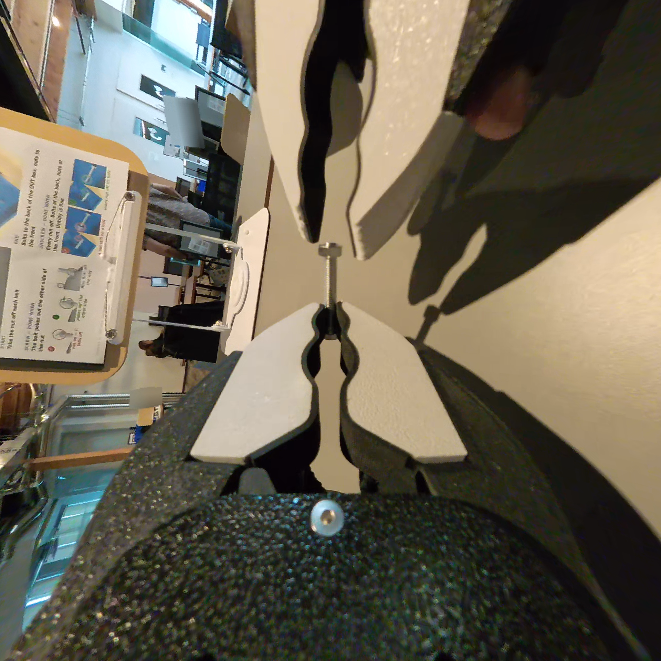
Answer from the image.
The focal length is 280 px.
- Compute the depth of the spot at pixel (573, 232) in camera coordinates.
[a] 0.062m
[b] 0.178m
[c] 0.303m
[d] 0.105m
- d
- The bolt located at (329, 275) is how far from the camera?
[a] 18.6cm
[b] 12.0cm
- b
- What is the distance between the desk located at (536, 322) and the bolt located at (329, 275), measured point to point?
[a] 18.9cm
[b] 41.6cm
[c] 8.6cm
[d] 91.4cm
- c
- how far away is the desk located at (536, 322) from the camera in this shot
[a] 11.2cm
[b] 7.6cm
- a
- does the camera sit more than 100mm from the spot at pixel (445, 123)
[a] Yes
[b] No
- b
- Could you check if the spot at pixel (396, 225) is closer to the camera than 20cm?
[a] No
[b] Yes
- b
